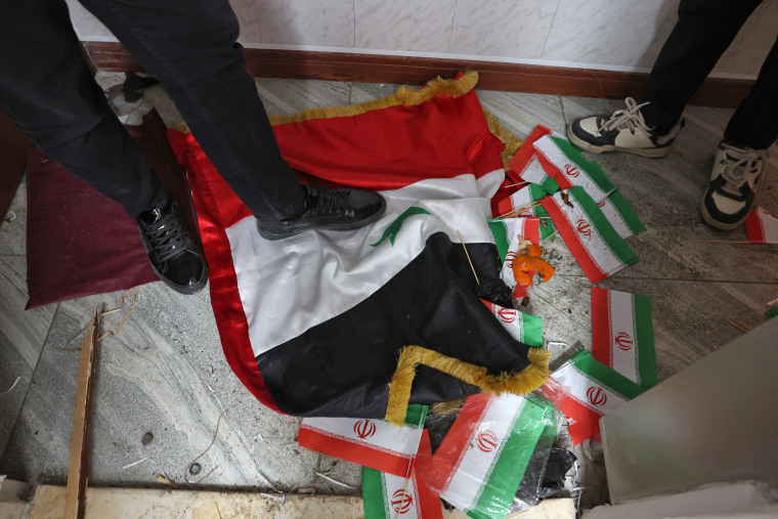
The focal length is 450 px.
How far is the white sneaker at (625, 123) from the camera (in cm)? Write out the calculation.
Edge pixels: (571, 122), (680, 131)
True size across the line of sight ≈ 31.6 cm
Size in the image = √((680 − 571)² + (131 − 122)²) = 109 px
Distance from the camera = focal length × true size ÷ size in the image = 450 × 31.6 ÷ 109 = 130.5 cm
